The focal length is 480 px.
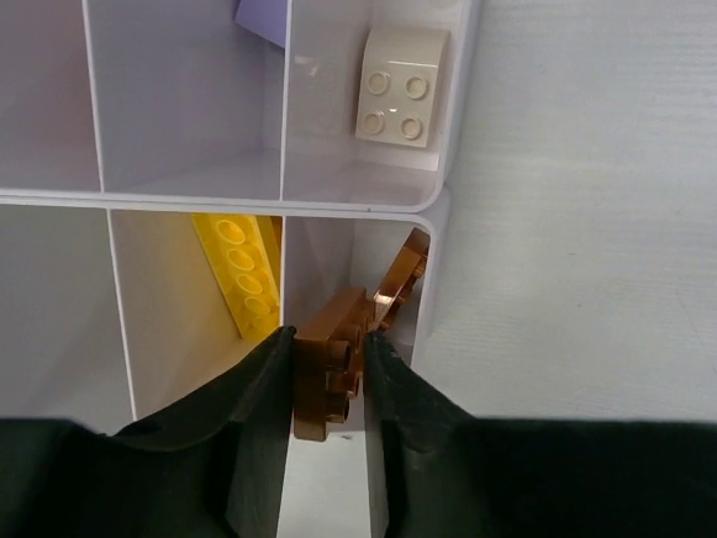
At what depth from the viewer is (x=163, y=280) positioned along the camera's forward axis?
17.9cm

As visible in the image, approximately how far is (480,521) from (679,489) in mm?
13

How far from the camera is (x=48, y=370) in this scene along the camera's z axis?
18.8 cm

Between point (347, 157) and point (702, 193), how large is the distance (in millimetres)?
151

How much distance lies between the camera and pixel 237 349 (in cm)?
24.9

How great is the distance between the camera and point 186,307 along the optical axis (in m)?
0.198

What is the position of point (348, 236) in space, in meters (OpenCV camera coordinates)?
(-0.005, -0.016, 0.235)

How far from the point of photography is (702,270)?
21.4 cm

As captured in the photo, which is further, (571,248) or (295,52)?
(571,248)

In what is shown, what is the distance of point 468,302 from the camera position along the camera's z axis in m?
0.248

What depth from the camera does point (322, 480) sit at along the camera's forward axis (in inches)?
12.44

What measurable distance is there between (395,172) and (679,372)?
16.6cm

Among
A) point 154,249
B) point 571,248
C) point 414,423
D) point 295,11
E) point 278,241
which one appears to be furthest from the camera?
point 571,248

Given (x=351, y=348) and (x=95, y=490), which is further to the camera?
(x=351, y=348)

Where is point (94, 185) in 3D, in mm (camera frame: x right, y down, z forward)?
(-84, -27, 151)

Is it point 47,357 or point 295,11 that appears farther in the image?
point 47,357

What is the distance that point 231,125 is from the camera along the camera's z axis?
0.211m

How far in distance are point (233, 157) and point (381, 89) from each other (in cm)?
7.1

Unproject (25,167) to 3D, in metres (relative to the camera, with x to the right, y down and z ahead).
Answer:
(-0.111, -0.034, 0.157)

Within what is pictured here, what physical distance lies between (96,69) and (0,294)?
8.9 centimetres

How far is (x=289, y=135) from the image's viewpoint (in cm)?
14.9

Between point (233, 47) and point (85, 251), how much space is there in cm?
10.6

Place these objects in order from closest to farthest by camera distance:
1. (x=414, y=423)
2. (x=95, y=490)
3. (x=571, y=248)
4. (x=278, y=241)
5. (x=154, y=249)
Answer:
(x=95, y=490) < (x=414, y=423) < (x=154, y=249) < (x=278, y=241) < (x=571, y=248)
